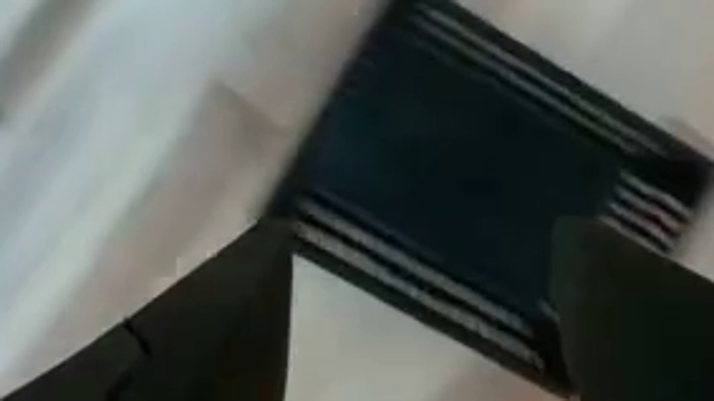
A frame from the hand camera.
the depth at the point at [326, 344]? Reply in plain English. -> 379 mm, roughly.
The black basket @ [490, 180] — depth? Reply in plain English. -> The depth is 337 mm.
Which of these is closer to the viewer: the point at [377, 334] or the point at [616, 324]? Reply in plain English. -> The point at [616, 324] sits closer.
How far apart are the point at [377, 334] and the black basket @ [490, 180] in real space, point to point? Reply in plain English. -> Just about 93 mm.
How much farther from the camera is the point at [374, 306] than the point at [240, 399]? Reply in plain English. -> The gap is 298 mm.
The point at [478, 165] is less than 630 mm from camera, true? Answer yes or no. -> Yes
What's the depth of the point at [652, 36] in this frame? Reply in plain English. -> It's about 361 mm away.
